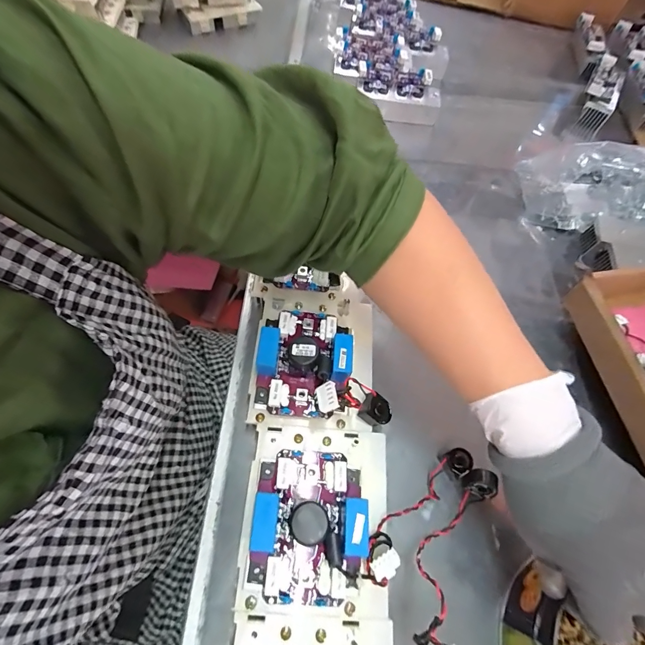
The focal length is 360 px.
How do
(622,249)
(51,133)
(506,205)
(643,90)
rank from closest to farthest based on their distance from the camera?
1. (51,133)
2. (622,249)
3. (506,205)
4. (643,90)

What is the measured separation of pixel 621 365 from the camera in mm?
330

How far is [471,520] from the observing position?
0.319m

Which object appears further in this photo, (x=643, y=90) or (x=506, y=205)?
(x=643, y=90)

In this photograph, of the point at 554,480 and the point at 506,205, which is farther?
the point at 506,205

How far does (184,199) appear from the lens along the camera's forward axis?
186mm

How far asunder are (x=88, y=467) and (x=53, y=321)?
2.98 inches

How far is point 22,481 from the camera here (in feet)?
0.568

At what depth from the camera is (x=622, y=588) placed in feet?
0.637

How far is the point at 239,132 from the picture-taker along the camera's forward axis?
19.1cm

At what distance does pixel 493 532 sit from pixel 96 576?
30.6cm

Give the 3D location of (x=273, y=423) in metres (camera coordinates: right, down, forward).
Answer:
(-0.042, 0.087, 0.314)

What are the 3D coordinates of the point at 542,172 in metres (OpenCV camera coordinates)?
(0.313, -0.214, 0.517)

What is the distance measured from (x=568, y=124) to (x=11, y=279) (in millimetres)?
772

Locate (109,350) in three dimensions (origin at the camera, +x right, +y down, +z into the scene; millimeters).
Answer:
(-113, 15, 192)

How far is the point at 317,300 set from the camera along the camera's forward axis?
369 millimetres

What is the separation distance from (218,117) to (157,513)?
284 mm

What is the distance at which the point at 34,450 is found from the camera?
18.3 cm

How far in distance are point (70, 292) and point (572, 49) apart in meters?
0.879

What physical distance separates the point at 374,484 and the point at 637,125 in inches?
27.17

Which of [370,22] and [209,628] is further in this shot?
[370,22]

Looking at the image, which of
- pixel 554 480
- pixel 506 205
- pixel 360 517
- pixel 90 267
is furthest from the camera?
pixel 506 205

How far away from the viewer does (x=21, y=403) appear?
0.544 ft
